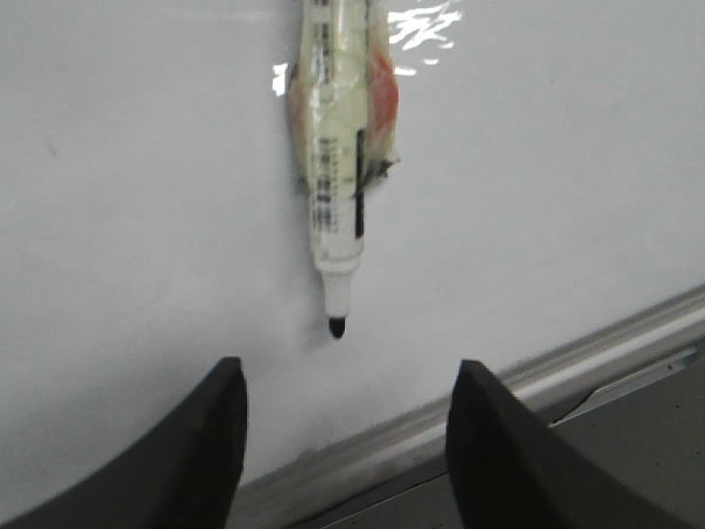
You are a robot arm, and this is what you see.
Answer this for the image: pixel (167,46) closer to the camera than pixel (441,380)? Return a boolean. true
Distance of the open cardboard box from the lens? I'd need a view that shows the open cardboard box, and this one doesn't.
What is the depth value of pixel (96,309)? About 16.7 cm.
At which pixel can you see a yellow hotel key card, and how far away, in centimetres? I can't find the yellow hotel key card in this picture.
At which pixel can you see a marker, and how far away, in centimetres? (338,155), 14.0 cm
